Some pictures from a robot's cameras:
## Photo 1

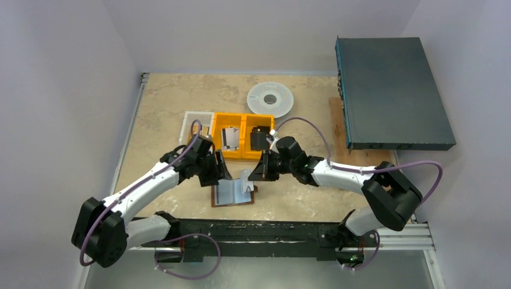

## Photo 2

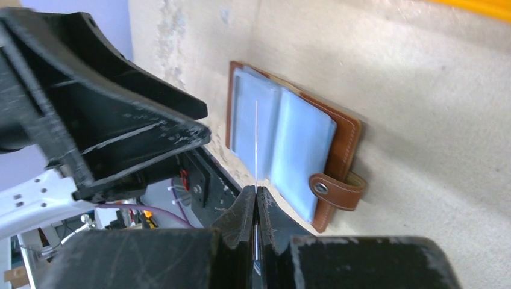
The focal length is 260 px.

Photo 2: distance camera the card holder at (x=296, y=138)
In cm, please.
21.2
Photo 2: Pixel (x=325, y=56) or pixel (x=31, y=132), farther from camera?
pixel (x=325, y=56)
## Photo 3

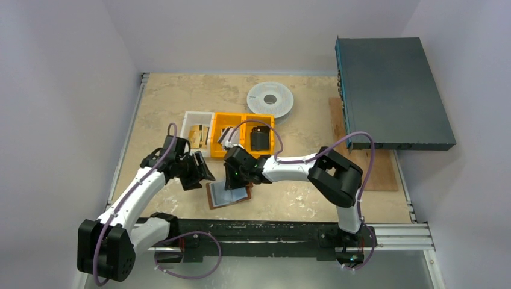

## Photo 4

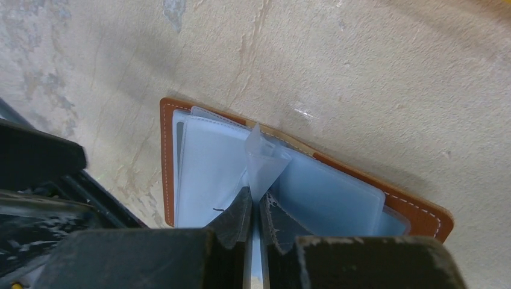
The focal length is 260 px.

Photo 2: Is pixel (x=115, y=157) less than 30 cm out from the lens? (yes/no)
Yes
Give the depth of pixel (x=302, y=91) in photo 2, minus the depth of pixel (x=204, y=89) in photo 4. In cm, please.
6.0
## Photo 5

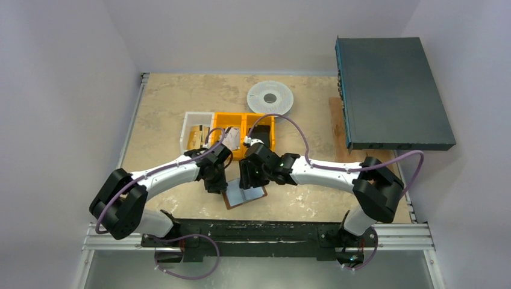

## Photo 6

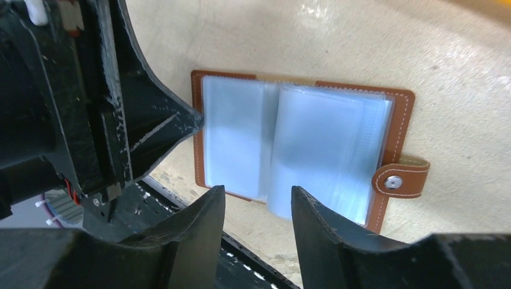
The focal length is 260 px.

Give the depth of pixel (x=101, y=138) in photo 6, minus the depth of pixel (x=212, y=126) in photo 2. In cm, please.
-22.2
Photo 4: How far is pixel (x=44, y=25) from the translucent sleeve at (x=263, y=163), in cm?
21.1
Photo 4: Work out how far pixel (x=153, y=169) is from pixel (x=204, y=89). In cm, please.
8.7
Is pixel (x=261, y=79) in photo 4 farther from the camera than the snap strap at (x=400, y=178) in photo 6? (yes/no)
No
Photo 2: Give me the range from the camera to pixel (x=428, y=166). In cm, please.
15.0
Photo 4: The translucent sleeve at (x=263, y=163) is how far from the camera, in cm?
13.2
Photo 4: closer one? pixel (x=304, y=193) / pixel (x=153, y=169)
pixel (x=304, y=193)
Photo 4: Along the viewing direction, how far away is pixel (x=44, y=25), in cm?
20.2
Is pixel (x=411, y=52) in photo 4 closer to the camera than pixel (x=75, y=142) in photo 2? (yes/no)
Yes
